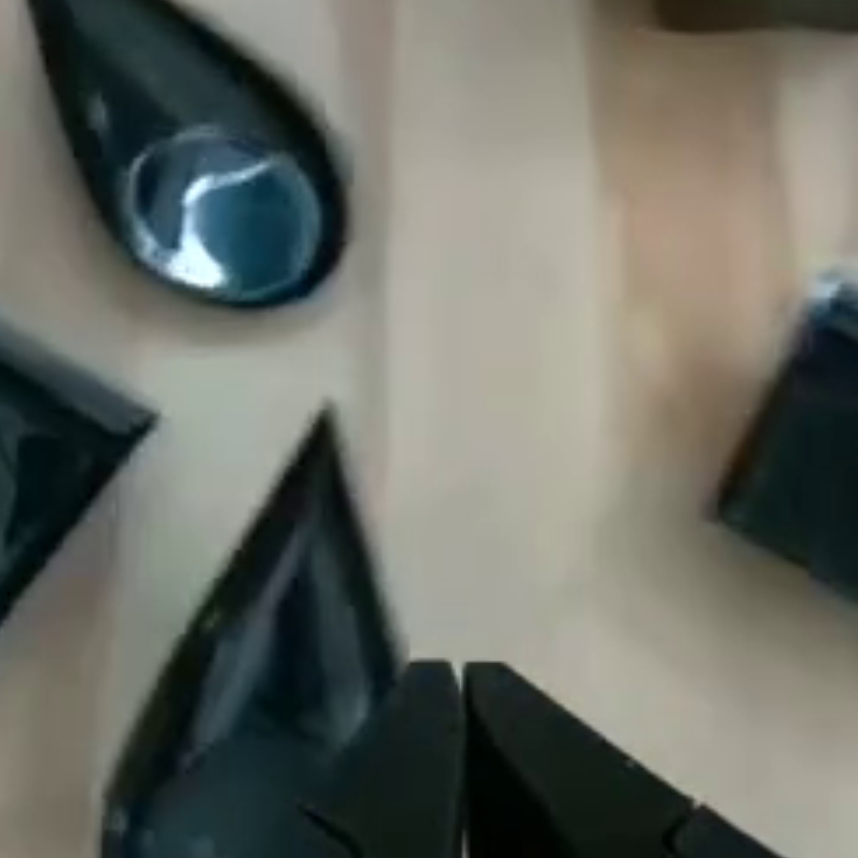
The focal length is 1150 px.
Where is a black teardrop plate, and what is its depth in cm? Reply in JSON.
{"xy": [197, 145], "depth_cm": 21.4}
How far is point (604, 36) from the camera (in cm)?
25.5
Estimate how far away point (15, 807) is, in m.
0.180
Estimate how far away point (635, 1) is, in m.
0.260
